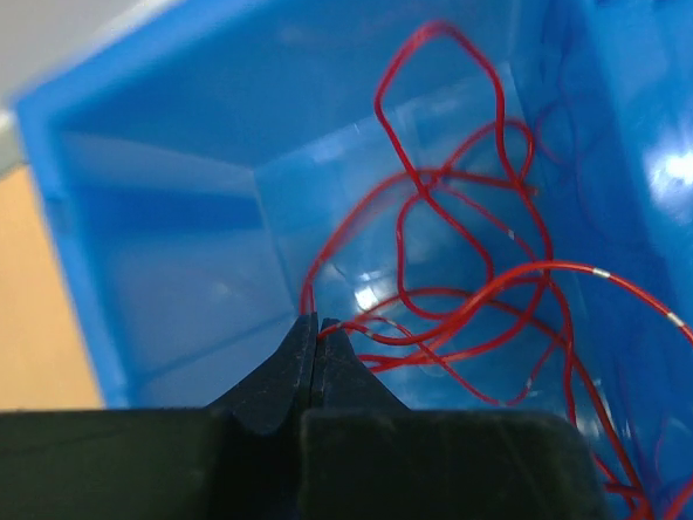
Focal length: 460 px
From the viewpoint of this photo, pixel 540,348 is 19 centimeters away.
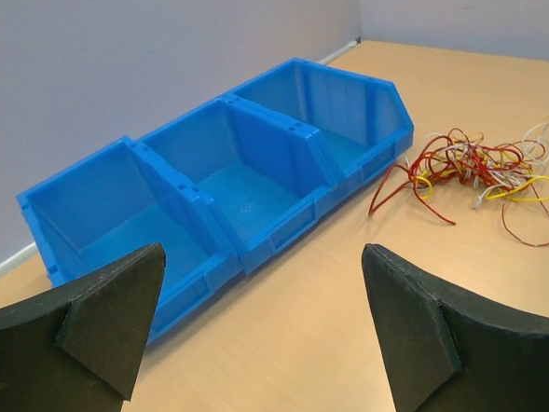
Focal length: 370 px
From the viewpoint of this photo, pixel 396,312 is 11 centimeters away.
